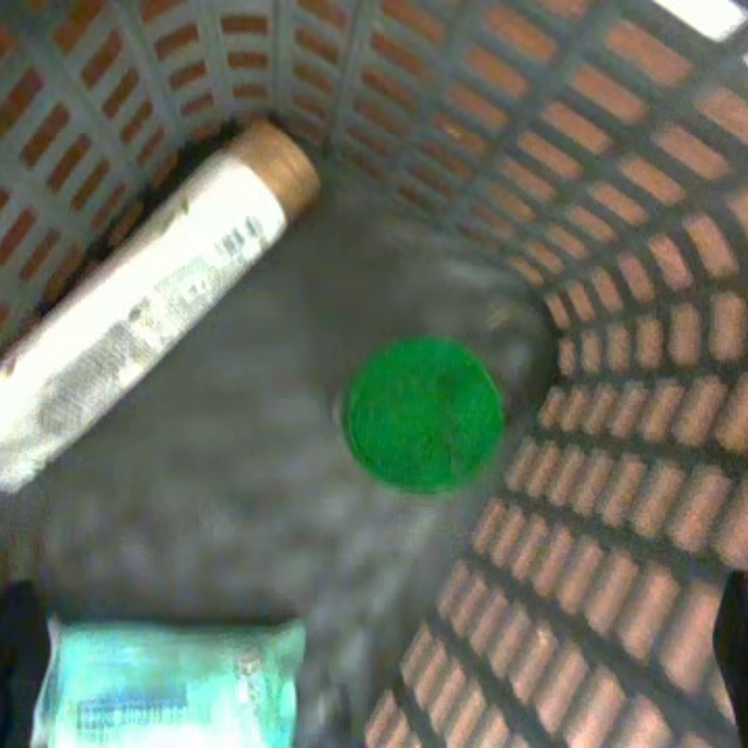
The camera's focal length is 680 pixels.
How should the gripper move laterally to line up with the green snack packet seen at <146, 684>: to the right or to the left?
left
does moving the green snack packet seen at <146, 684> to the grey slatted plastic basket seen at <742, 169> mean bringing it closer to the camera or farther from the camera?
closer
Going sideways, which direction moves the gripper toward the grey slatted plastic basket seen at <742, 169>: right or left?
right
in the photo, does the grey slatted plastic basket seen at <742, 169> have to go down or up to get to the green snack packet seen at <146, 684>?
down
